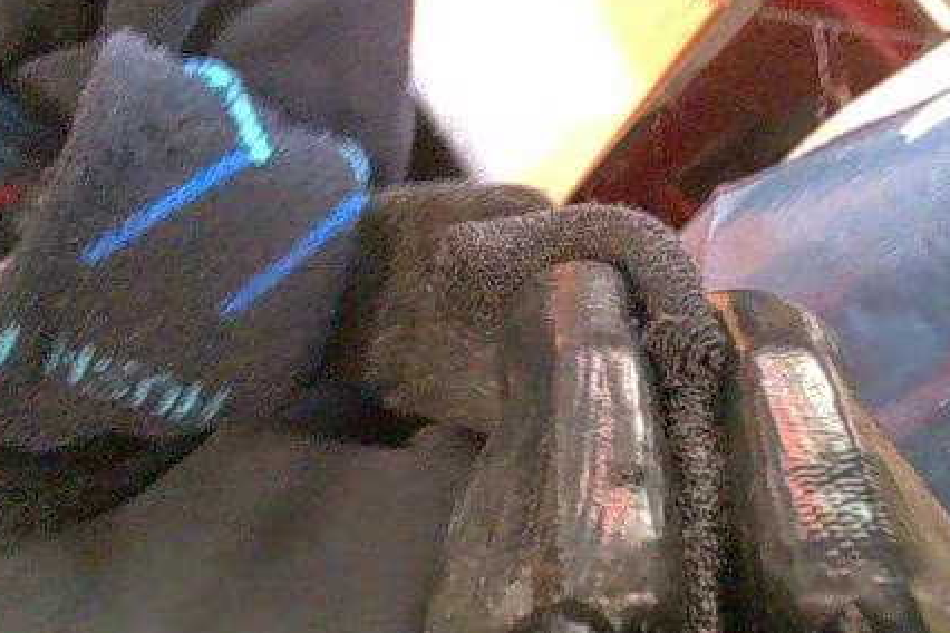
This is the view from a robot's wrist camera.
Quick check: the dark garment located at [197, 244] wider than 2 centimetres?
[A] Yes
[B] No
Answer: [A]
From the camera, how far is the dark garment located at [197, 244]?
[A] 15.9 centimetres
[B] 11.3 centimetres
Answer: [B]
